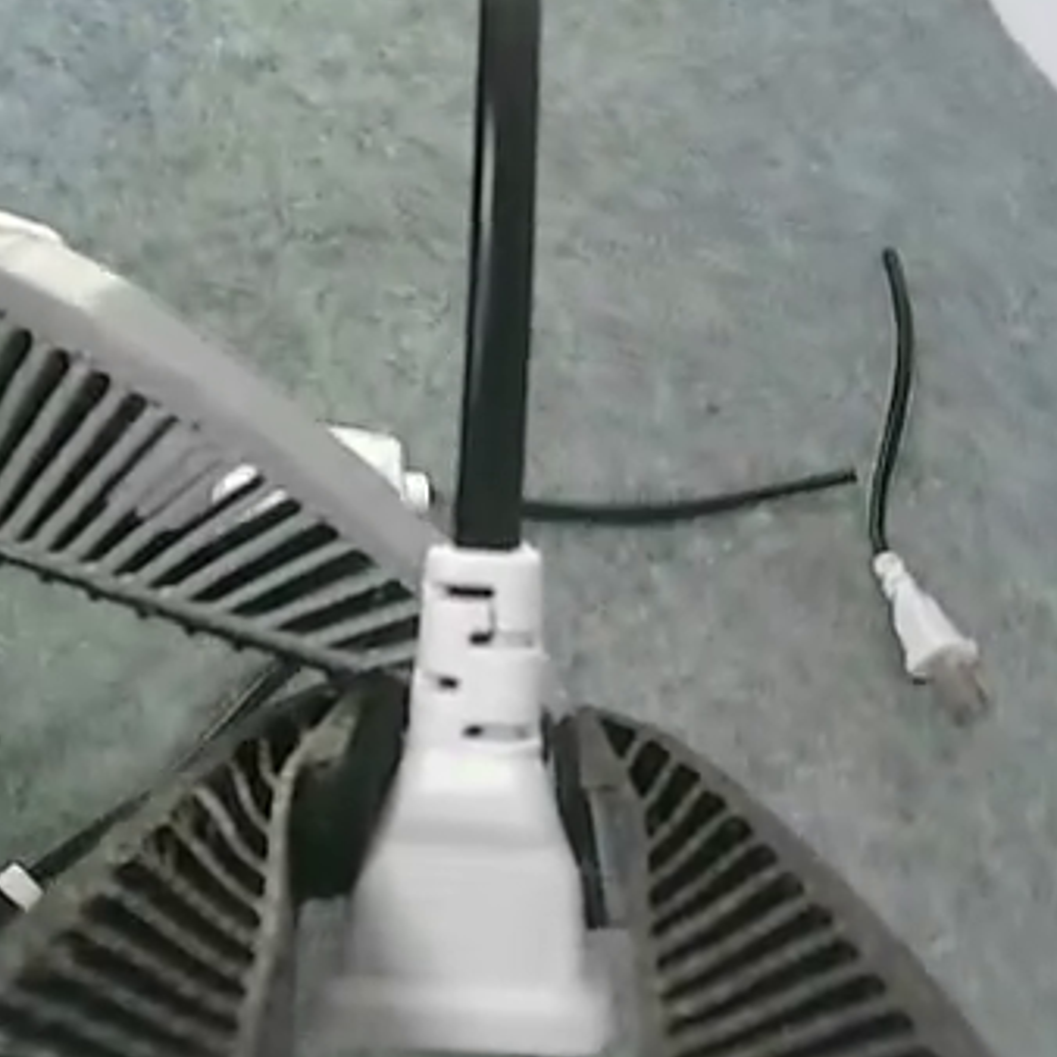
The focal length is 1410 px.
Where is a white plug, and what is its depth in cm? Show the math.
Location: (942, 658)
Edges: (880, 589), (984, 706)
Span in pixels = √((984 - 880)² + (706 - 589)²) = 157 px
Physical span ≈ 4.2 cm
Depth = focal length × physical span / span in pixels = 1410 × 4.2 / 157 = 37.7 cm
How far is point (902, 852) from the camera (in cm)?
36.1
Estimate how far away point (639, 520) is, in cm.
38.0
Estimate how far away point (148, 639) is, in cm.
33.6
